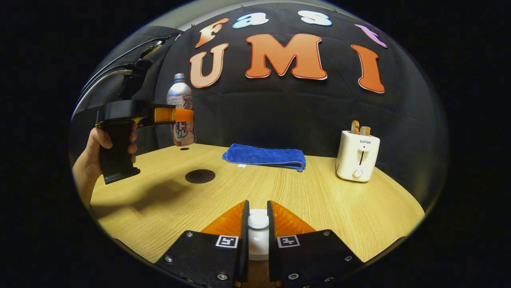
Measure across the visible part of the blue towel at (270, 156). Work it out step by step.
Actual span ≈ 32.9 cm
Edge pixels: (226, 151), (305, 161)
Span in pixels = √((305 − 226)² + (161 − 151)²) = 80 px
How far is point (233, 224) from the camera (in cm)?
9.5
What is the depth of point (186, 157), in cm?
53.4
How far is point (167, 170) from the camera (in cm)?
39.0
